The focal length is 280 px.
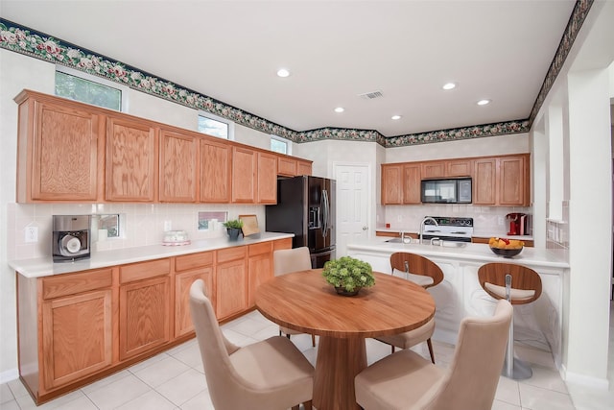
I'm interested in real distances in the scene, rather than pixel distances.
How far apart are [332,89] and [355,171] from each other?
1.97m

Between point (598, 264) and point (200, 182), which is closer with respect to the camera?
point (598, 264)

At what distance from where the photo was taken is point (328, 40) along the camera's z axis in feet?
7.66

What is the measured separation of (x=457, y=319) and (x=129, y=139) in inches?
138

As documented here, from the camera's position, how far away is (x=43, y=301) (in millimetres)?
1824

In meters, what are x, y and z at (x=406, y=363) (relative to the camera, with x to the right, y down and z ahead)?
(0.52, 0.83, 1.45)

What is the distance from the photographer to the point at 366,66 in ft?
9.10

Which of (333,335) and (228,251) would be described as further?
(228,251)

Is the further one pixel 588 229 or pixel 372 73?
pixel 372 73

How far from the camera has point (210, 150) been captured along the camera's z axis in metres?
3.22

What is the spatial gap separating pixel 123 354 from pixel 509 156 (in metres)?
5.42

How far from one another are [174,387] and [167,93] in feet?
9.45

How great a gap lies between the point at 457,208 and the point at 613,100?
243 cm

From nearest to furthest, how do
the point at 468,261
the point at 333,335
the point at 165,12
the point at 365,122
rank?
the point at 333,335, the point at 165,12, the point at 468,261, the point at 365,122

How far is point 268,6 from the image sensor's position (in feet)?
6.36

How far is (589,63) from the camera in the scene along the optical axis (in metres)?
1.98

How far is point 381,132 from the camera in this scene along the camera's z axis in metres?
5.20

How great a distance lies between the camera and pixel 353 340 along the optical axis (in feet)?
5.32

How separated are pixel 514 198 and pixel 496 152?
2.77ft

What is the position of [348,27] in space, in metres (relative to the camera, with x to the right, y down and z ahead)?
(0.33, -1.38, 2.17)

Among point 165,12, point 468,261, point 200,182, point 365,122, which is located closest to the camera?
point 165,12

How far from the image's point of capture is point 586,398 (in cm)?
189

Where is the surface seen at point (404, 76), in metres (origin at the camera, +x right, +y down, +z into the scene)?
(1.04, -1.38, 2.98)
